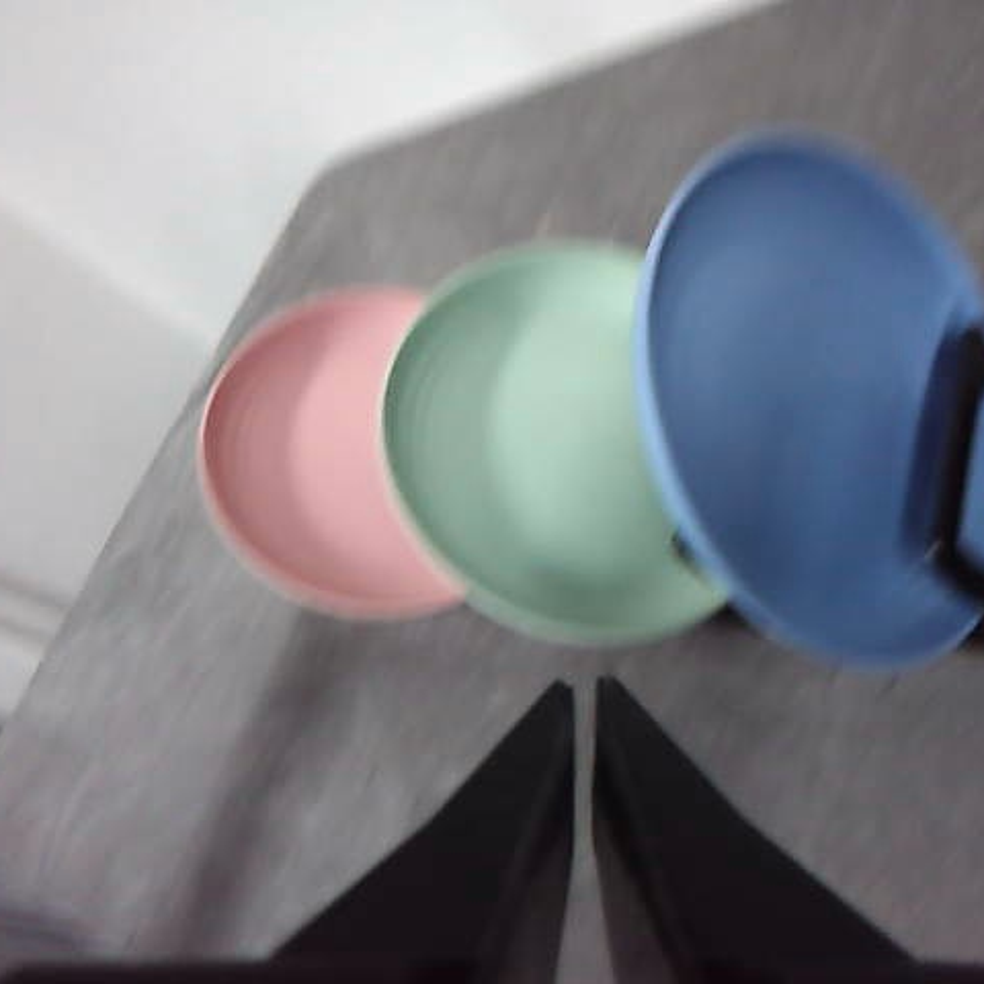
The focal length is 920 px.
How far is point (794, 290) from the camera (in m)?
0.360
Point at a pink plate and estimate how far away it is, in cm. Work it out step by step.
Pixel: (292, 462)
Edges: (299, 304), (340, 613)
Apparent span = sqrt((340 - 299)^2 + (613 - 304)^2) = 312 px
Physical span ≈ 18.5 cm
Distance from the camera = focal length * physical span / apparent span = 920 * 18.5 / 312 = 54.6 cm
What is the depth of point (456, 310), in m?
0.441
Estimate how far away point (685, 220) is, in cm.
32.1
